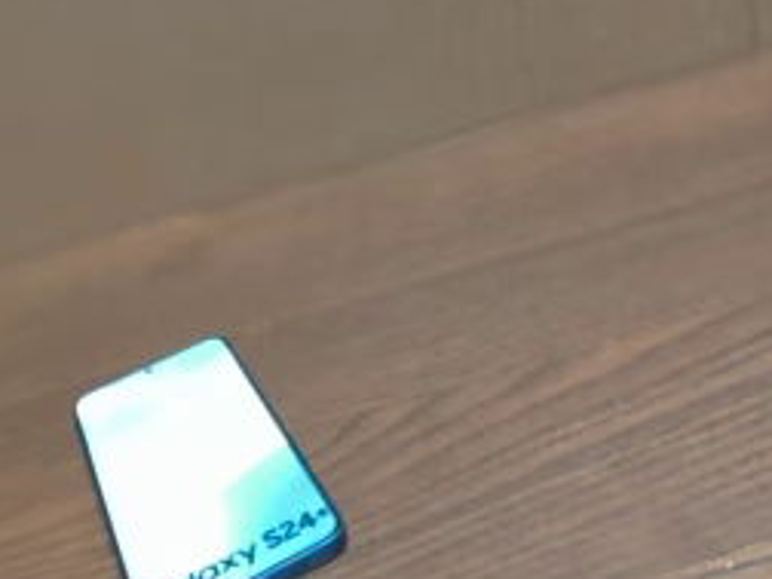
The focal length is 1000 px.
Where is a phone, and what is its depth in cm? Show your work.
Pixel: (225, 525)
Opposite edges: (112, 528), (288, 435)
Apparent span = √((288 - 112)² + (528 - 435)²) = 199 px
Actual span ≈ 7.4 cm
Depth = focal length × actual span / apparent span = 1000 × 7.4 / 199 = 37.2 cm
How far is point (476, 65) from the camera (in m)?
0.62
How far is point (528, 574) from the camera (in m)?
0.32
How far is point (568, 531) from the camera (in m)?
0.33
